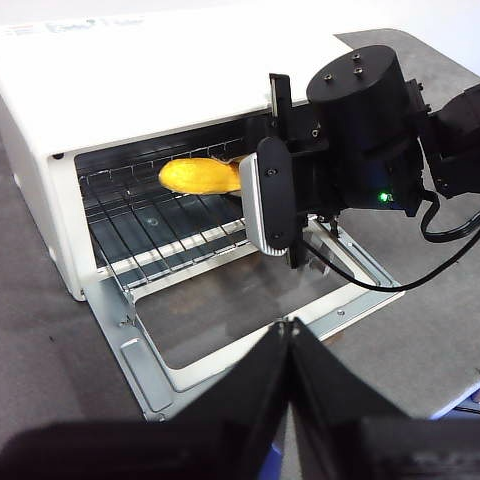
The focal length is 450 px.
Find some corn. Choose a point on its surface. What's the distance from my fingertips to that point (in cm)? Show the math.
Where the fingertips would meet: at (292, 349), depth ≈ 12.3 cm
Corn: at (199, 176), depth ≈ 37.2 cm
Forward = object depth − fingertip depth = 37.2 − 12.3 = 24.9 cm
Right of the fingertips ≈ -7.4 cm
Down from the fingertips ≈ -8.2 cm
Total distance = √(forward² + right² + down²) = √(24.9² + (-7.4)² + (-8.2)²) = 27.2 cm
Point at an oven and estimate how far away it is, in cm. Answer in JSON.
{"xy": [161, 70], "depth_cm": 40.7}
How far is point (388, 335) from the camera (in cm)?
49.7
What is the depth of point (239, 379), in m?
0.092
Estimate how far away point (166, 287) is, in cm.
49.5
